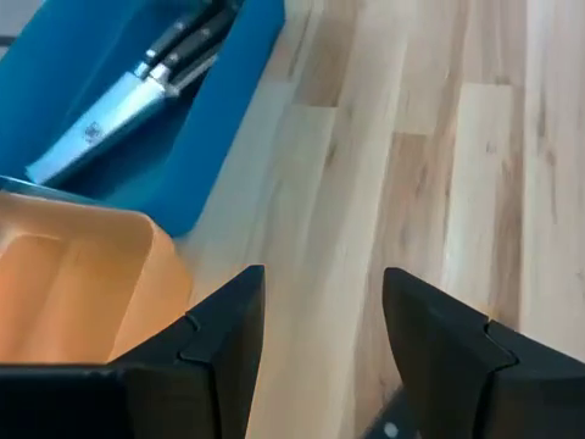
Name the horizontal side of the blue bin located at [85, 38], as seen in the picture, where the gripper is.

Right.

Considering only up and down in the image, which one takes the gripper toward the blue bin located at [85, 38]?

Up.

